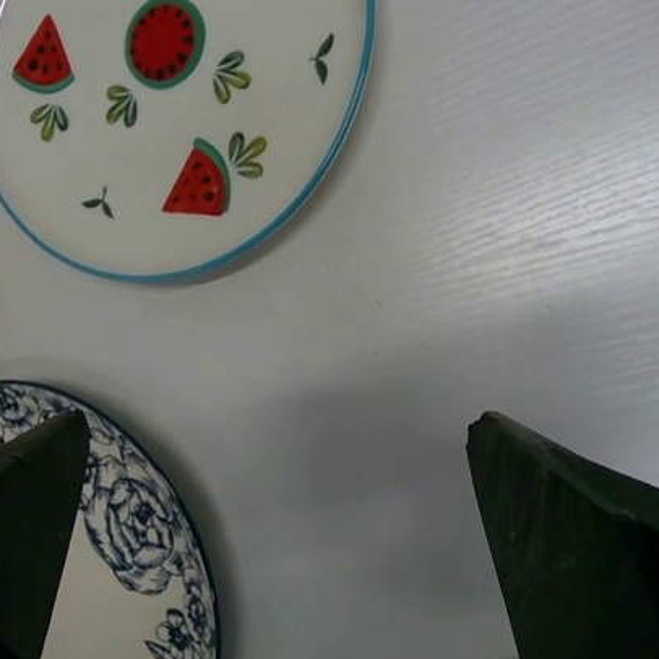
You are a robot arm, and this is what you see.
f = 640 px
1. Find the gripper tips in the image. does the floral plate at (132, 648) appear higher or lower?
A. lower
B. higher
A.
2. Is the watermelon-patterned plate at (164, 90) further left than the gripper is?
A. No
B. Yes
B.
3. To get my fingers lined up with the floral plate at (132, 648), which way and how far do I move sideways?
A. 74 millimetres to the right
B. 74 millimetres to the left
B.
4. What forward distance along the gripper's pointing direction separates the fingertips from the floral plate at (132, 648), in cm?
0.6 centimetres
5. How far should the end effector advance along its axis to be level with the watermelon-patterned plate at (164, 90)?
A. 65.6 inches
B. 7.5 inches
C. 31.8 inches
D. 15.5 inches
B.
